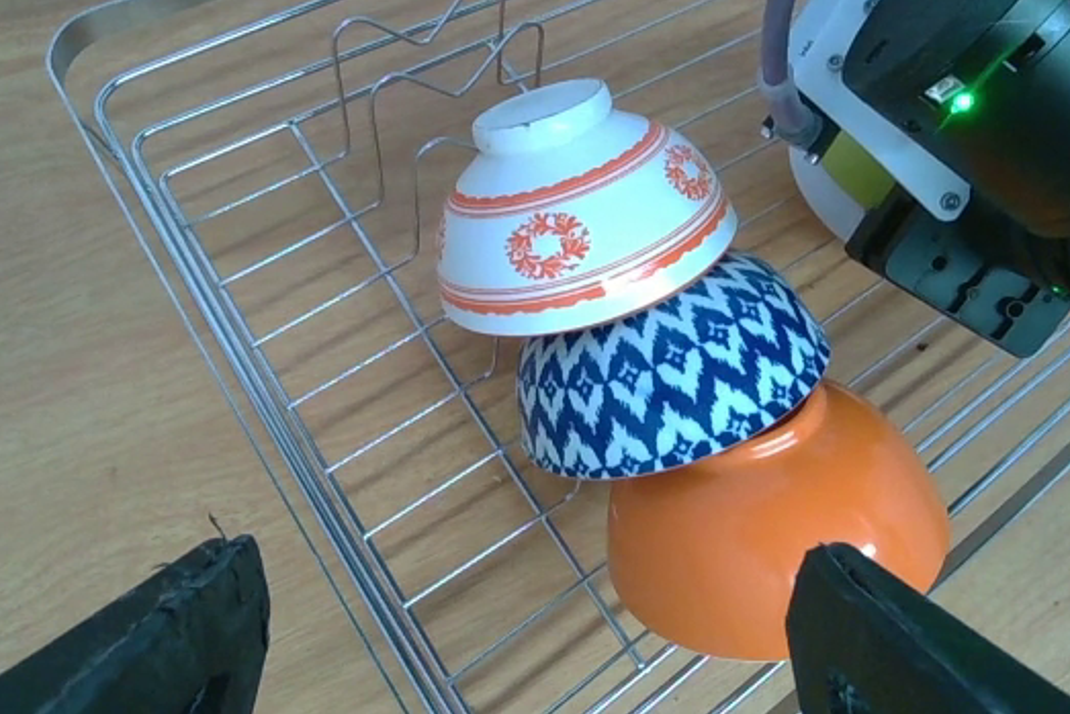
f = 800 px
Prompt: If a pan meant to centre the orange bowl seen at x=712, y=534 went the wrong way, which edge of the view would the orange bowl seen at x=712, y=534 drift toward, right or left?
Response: right

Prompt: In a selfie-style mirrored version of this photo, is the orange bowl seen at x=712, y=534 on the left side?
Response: yes

